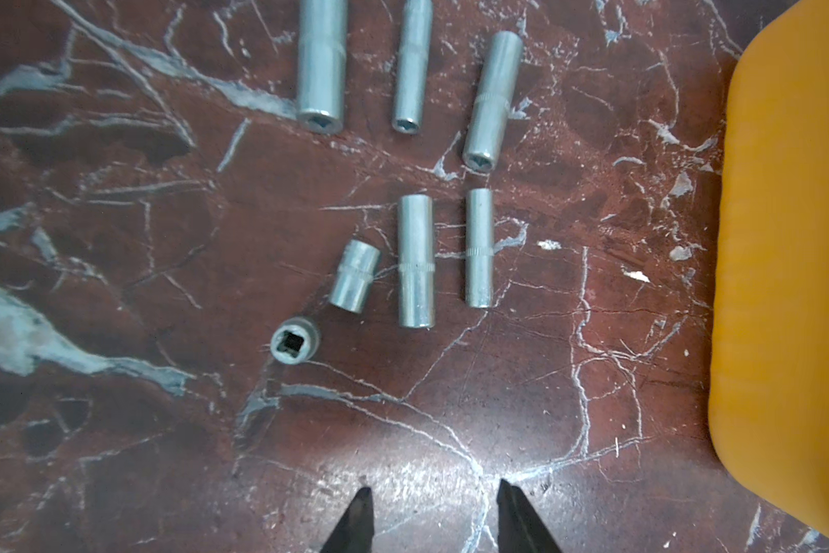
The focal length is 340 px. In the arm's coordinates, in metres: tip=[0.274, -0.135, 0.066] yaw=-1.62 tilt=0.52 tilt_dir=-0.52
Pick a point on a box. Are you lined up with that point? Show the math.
Box: pixel (798, 266)
Where the gripper would land: (406, 431)
Error right in the image ≈ 0.141 m
Error up in the image ≈ 0.063 m
Image right, in the arm's axes = (cos(yaw), sin(yaw)) = (cos(-1.62), sin(-1.62)) = (-0.049, -0.999)
Image up, in the arm's axes = (-sin(yaw), cos(yaw)) = (0.999, -0.049)
Move = error right × image right + error up × image up = 0.141 × (-0.049, -0.999) + 0.063 × (0.999, -0.049) = (0.056, -0.144) m
New position = tip + move = (0.274, -0.135) + (0.056, -0.144) = (0.330, -0.279) m
Length of the move = √(0.056² + (-0.144)²) = 0.155 m
Lined up (within 0.02 m)? 0.155 ≥ 0.02, so no
